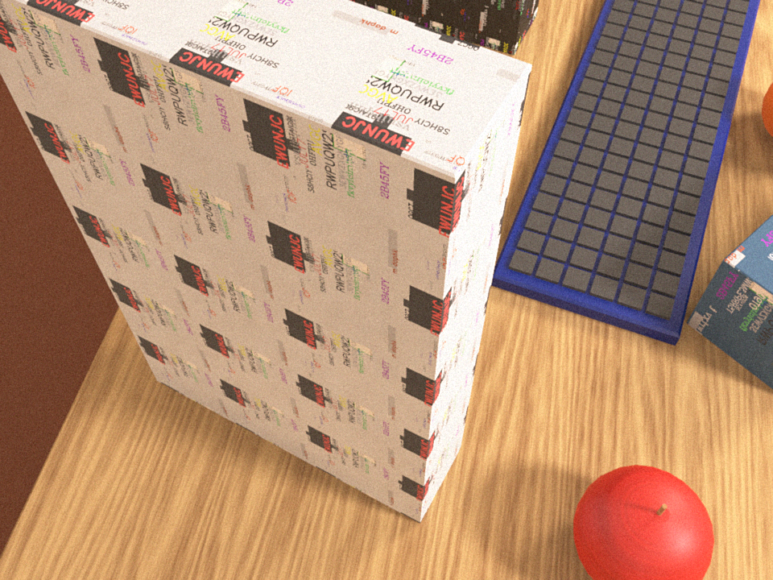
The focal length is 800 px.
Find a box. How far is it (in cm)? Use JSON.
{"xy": [286, 209], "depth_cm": 28.1}
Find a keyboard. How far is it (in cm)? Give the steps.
Position in the image: (632, 166)
Endpoints: (550, 133), (718, 173)
Span in the image = √((718 − 550)² + (173 − 133)²) = 173 px
Real span ≈ 12.9 cm
Depth = focal length × real span ÷ span in the image = 800 × 12.9 ÷ 173 = 59.7 cm
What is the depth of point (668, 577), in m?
0.400
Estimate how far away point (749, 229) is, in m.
0.593
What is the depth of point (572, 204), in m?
0.585
